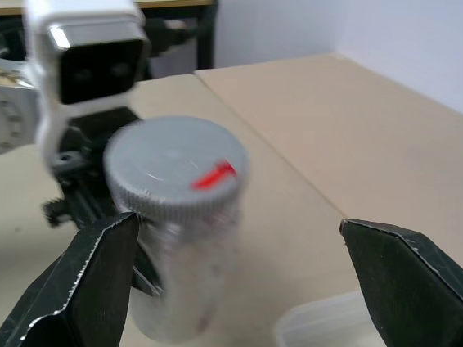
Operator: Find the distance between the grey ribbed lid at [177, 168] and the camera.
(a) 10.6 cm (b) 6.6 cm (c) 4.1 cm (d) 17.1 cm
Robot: a
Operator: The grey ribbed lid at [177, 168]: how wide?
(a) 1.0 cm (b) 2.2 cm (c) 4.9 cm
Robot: c
